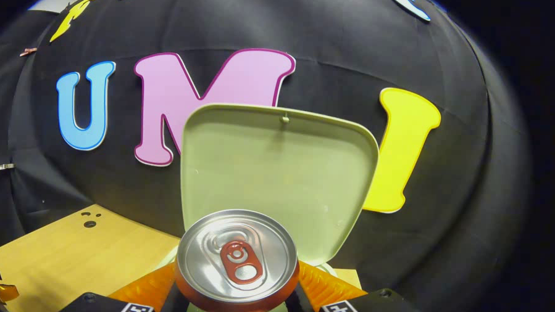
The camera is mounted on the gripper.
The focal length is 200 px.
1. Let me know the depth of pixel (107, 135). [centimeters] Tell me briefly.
The z-distance from the camera to pixel (107, 135) is 38.8 cm.
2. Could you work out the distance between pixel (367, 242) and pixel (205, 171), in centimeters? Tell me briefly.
Going straight from pixel (367, 242) to pixel (205, 171) covers 46.9 cm.
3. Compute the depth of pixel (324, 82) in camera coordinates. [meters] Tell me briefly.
From the viewpoint of this photo, pixel (324, 82) is 0.333 m away.
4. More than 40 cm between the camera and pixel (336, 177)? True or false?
False
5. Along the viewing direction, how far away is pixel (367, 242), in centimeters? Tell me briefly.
Pixel (367, 242) lies at roughly 44.0 cm from the camera.
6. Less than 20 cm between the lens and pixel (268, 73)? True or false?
False
